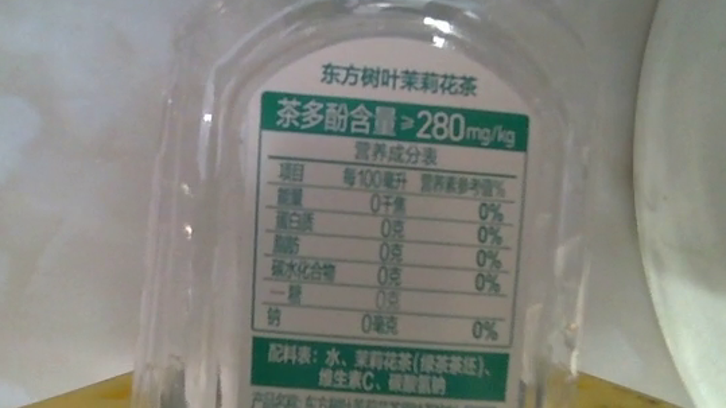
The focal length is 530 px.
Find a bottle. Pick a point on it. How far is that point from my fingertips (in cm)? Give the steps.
Where the fingertips would meet: at (335, 387), depth: about 9.3 cm
Bottle: at (363, 295), depth: about 6.3 cm
Ahead = object depth - fingertip depth = 6.3 - 9.3 = -3.0 cm
Right of the fingertips: about 0.3 cm
Down from the fingertips: about -2.3 cm
Straight-line distance = sqrt(ahead^2 + right^2 + down^2) = sqrt((-3.0)^2 + 0.3^2 + (-2.3)^2) = 3.8 cm
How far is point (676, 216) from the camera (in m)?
0.106
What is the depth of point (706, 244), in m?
0.099
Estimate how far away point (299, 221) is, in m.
0.063
